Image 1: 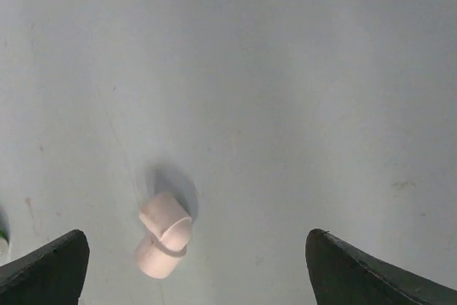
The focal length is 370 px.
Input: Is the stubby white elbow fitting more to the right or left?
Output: Left
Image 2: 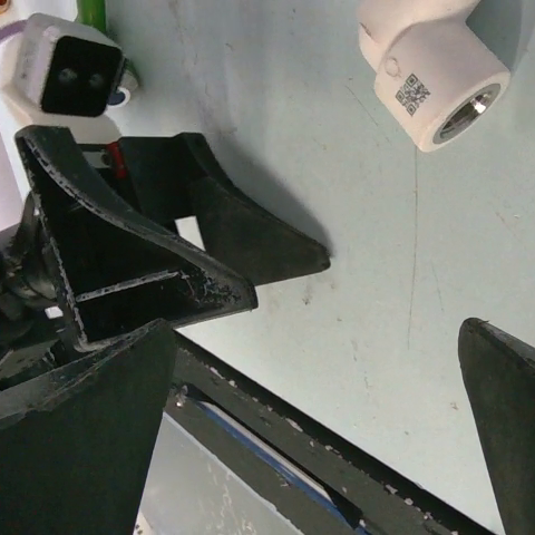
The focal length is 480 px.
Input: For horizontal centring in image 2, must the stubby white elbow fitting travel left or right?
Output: Left
